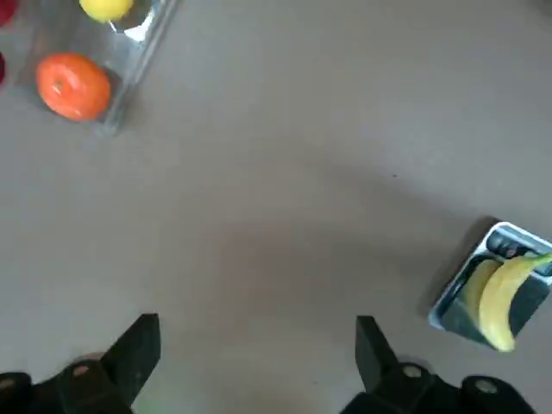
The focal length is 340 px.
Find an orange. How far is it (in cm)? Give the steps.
Pixel: (73, 86)
Edge pixels: (38, 87), (109, 87)
Size in the image = 109 - 38 = 71 px
Physical size: about 8.1 cm
Distance from the camera = focal length * physical size / size in the image = 340 * 8.1 / 71 = 38.8 cm
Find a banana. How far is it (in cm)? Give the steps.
Pixel: (504, 282)
Edge pixels: (489, 340), (525, 257)
Size in the image = sqrt((525 - 489)^2 + (340 - 257)^2) = 90 px
Physical size: about 13.8 cm
Distance from the camera = focal length * physical size / size in the image = 340 * 13.8 / 90 = 52.1 cm
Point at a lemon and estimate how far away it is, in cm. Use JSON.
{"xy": [100, 13], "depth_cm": 36.9}
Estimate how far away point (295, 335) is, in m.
0.595
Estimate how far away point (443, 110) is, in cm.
48.9
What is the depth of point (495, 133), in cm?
49.9
